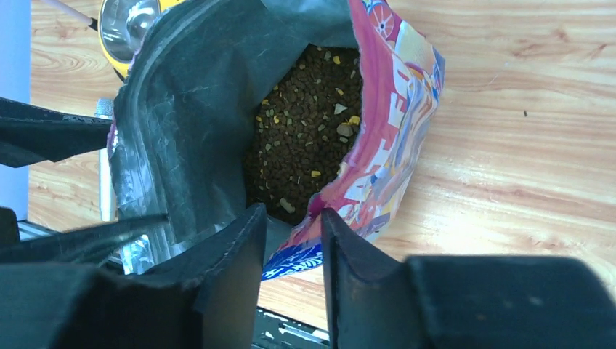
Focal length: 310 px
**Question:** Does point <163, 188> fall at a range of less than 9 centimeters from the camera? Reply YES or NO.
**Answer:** NO

